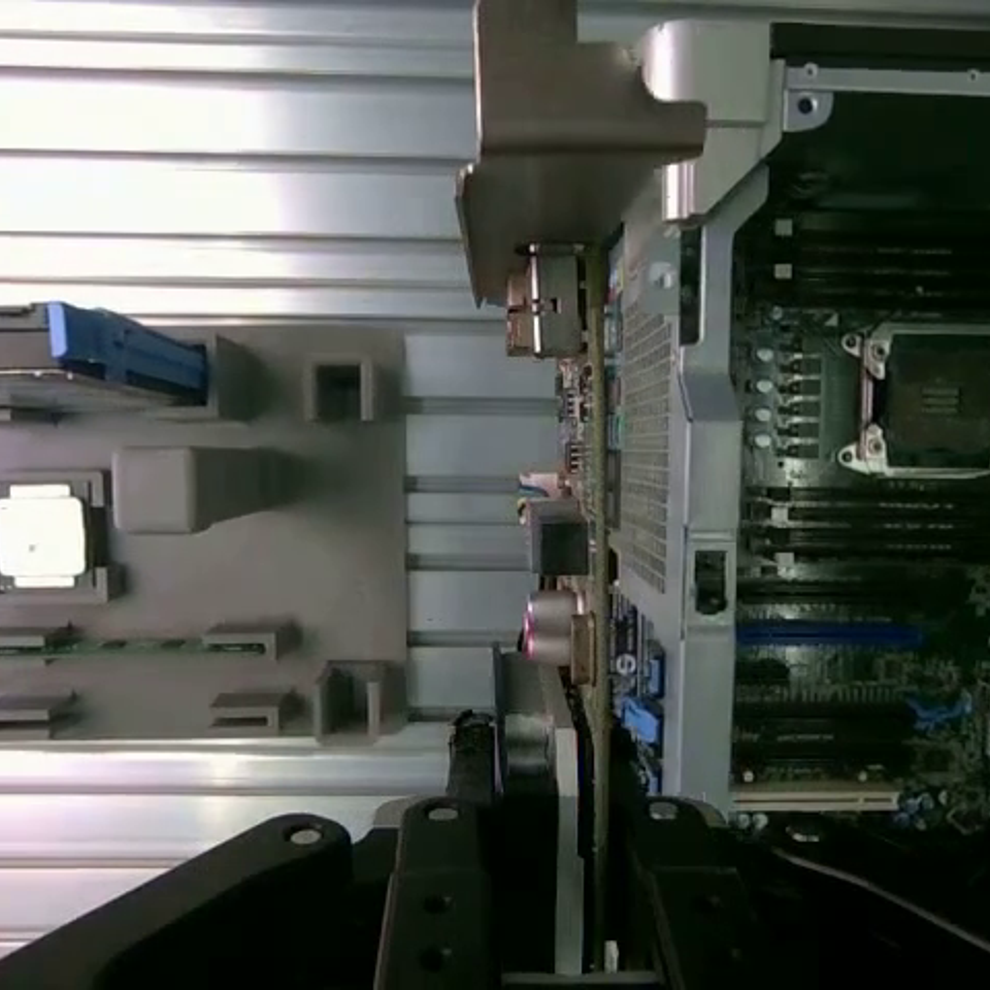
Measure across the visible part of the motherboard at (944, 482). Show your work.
Physical span ~ 30.6 cm
Edges: (942, 825), (946, 215)
Span in the image = sqrt((946 - 942)**2 + (825 - 215)**2) = 610 px
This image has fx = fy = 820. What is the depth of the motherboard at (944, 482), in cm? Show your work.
Depth = focal length * physical span / span in the image = 820 * 30.6 / 610 = 41.1 cm
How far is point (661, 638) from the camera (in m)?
0.280
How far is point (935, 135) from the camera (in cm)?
28.3
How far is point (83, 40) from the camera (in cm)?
39.6
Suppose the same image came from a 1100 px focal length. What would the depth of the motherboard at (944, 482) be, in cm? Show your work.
Depth = focal length * physical span / span in the image = 1100 * 30.6 / 610 = 55.2 cm
